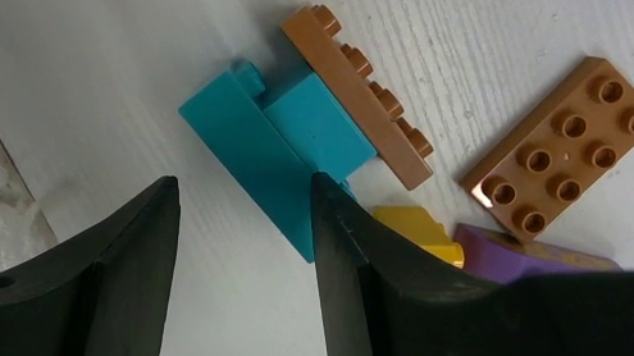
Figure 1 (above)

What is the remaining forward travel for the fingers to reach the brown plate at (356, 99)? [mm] 17 mm
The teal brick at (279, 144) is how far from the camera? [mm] 148 mm
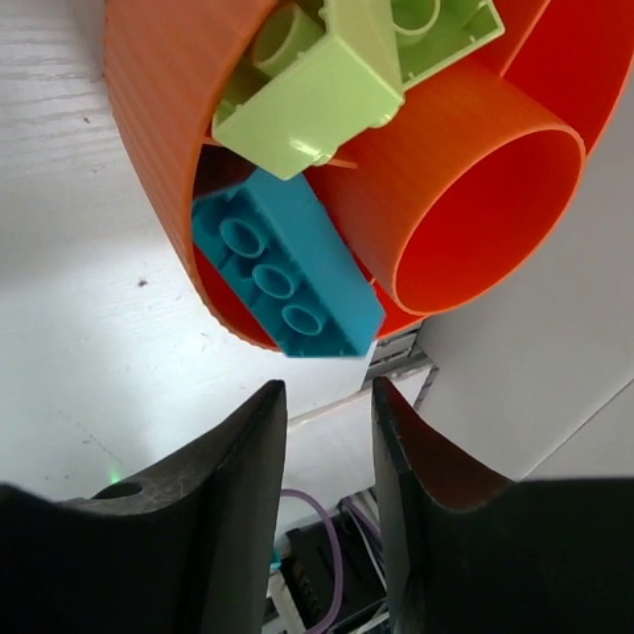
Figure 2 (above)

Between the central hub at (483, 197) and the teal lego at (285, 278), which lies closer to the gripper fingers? The teal lego
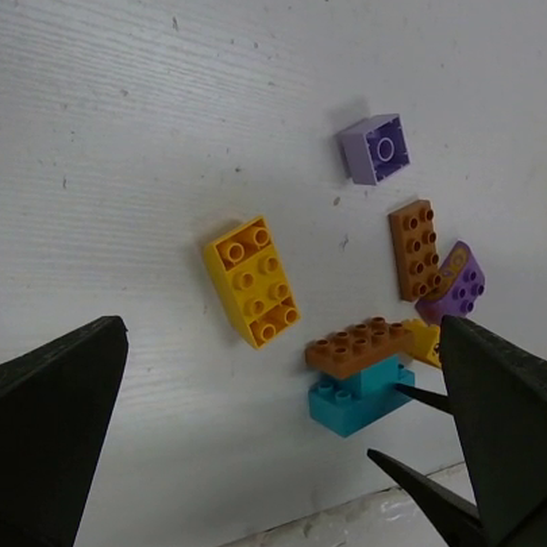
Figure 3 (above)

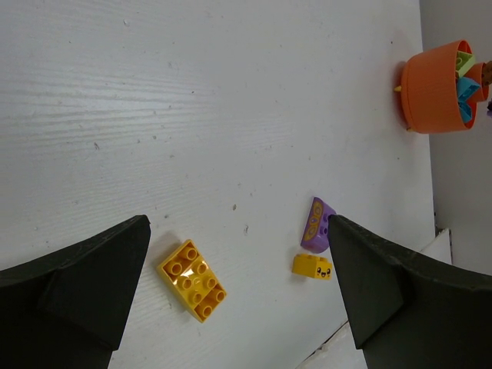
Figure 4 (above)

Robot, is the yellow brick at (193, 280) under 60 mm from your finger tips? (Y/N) N
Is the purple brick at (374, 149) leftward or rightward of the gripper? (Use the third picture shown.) Right
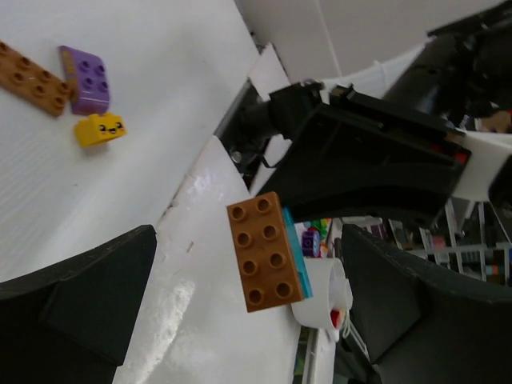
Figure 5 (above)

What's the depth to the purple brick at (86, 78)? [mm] 286 mm
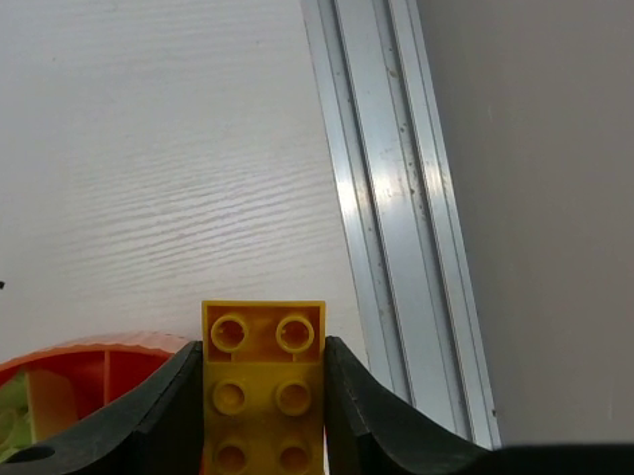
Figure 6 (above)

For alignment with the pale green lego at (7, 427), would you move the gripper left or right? Left
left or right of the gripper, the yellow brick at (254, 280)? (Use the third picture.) Left
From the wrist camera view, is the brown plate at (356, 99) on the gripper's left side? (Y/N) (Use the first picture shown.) N
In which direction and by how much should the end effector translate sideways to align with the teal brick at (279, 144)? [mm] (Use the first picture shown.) 10 mm to the right
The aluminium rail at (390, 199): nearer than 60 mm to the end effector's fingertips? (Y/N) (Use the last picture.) N
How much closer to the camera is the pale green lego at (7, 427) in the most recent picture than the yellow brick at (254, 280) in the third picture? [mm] 106 mm
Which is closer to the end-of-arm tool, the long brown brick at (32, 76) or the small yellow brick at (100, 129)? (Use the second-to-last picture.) The small yellow brick
